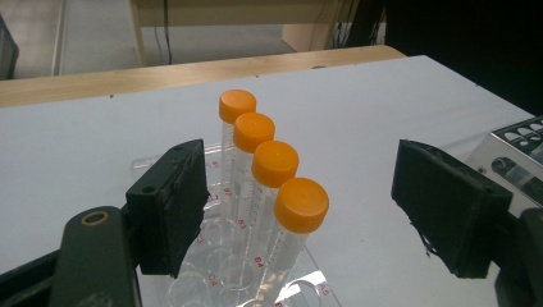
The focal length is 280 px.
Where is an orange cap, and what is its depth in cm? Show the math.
Pixel: (300, 209)
Edges: (293, 230), (309, 180)
Apparent size = sqrt((309 - 293)**2 + (230 - 180)**2) = 52 px
Actual size ~ 2.1 cm
Depth = focal length * actual size / apparent size = 280 * 2.1 / 52 = 11.3 cm
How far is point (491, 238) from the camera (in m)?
0.069
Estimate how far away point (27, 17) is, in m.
2.061
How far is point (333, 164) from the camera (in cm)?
30.5
